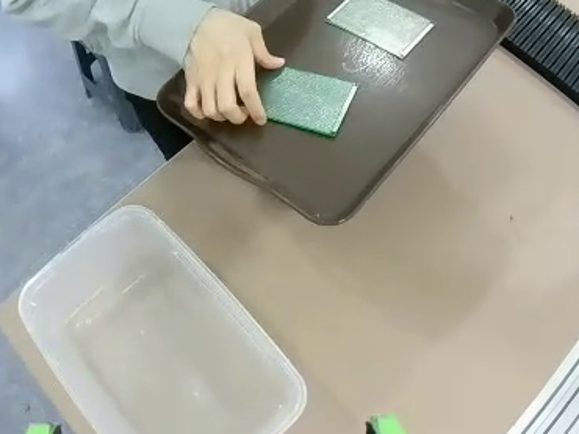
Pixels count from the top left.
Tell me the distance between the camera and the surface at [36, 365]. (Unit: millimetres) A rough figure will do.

679 millimeters

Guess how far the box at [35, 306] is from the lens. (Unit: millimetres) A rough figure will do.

633 millimeters

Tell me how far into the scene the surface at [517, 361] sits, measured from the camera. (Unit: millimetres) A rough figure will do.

686 millimeters

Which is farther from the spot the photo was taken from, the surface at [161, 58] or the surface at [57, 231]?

The surface at [57, 231]

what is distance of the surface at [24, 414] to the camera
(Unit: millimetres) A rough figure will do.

1464 millimeters

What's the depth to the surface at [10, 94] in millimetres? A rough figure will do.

1947 millimeters

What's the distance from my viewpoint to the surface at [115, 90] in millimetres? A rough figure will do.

1751 millimeters

